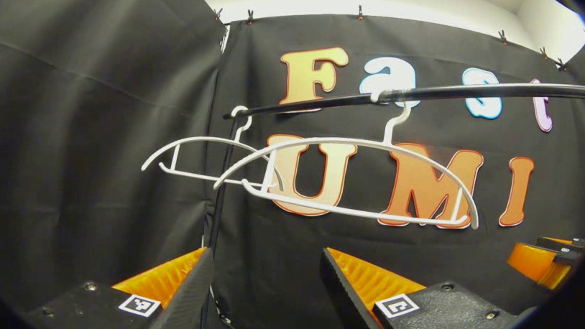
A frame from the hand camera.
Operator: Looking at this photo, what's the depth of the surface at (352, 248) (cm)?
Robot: The surface at (352, 248) sits about 65.6 cm away.
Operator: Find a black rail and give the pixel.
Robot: (459, 93)
